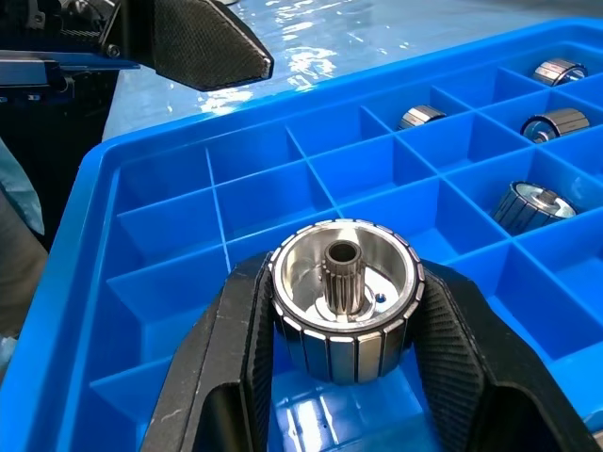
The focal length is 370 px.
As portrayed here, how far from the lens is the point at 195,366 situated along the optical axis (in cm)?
6.0

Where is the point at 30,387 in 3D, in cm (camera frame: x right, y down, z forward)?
(-8.1, 4.9, 11.3)

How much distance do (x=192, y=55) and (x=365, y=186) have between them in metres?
0.140

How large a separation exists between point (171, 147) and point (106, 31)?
0.113 metres

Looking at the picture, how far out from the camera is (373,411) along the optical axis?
5.47 inches

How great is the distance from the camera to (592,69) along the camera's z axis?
253 millimetres

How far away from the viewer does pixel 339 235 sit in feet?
0.296

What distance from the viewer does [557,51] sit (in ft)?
0.888

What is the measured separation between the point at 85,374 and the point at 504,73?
0.306m

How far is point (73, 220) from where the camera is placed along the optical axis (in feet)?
0.581

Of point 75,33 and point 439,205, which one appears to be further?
point 439,205

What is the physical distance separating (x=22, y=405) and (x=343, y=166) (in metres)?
0.179

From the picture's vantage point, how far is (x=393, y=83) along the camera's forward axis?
0.256 meters

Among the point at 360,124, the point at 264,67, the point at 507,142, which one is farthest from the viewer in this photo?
the point at 360,124

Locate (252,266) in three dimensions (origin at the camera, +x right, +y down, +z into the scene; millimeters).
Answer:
(-10, 9, 87)

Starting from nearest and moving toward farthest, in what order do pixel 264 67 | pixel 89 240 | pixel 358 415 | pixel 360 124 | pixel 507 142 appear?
1. pixel 264 67
2. pixel 358 415
3. pixel 89 240
4. pixel 507 142
5. pixel 360 124

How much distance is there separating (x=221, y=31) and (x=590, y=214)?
15.7 centimetres

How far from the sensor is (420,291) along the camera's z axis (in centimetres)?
7.7

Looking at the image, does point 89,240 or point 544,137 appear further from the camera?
point 544,137

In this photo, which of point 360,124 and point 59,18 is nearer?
point 59,18

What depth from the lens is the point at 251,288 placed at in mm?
79

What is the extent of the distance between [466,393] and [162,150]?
221 millimetres

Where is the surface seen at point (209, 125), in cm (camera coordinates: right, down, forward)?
(-5.4, -6.4, 23.7)
